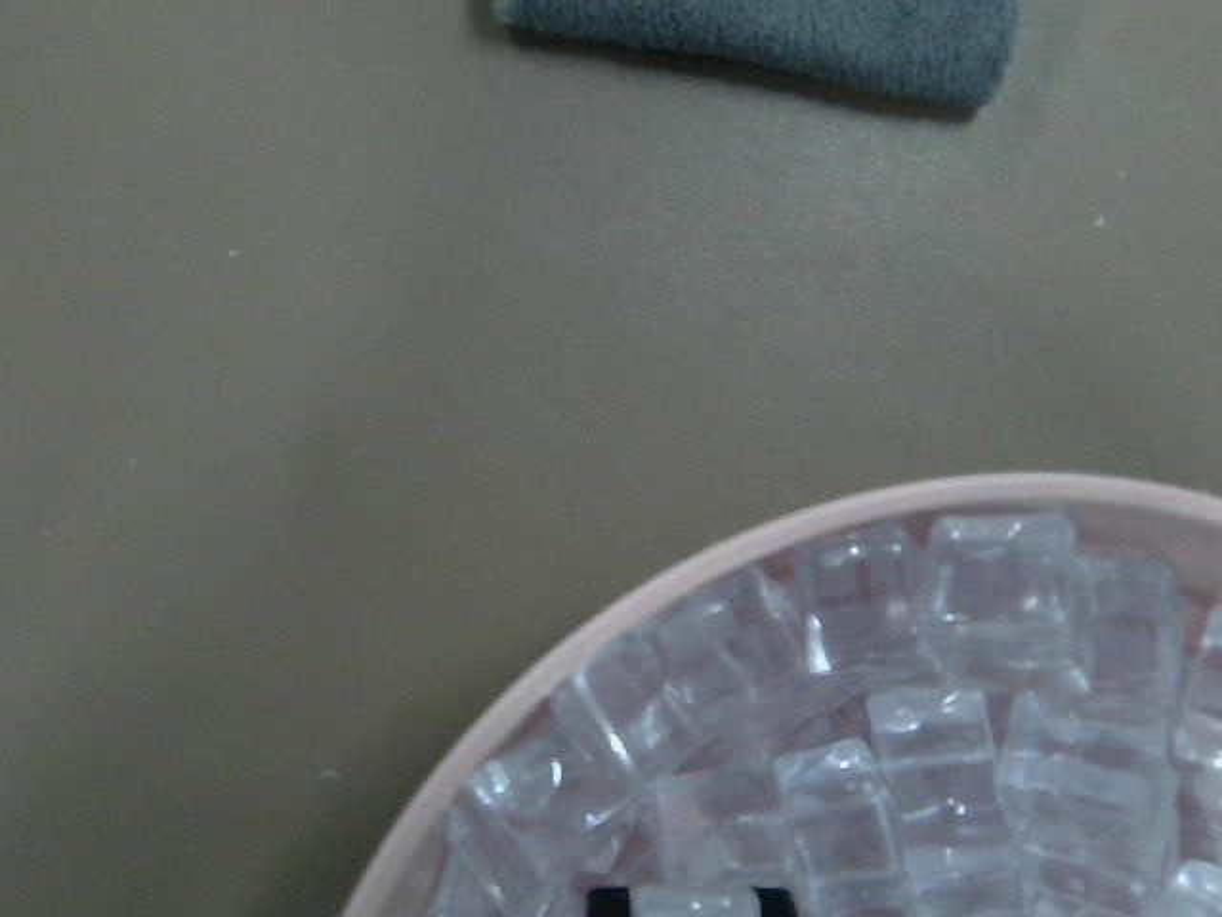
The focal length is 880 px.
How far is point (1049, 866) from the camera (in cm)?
16.1
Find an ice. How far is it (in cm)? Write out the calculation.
Location: (930, 740)
Endpoints: (897, 813), (995, 793)
Size in the image = √((995 − 897)² + (813 − 793)²) = 100 px
Real size ≈ 1.8 cm
Depth = focal length × real size ÷ size in the image = 880 × 1.8 ÷ 100 = 15.8 cm
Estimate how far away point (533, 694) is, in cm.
13.5
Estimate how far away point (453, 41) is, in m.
0.209
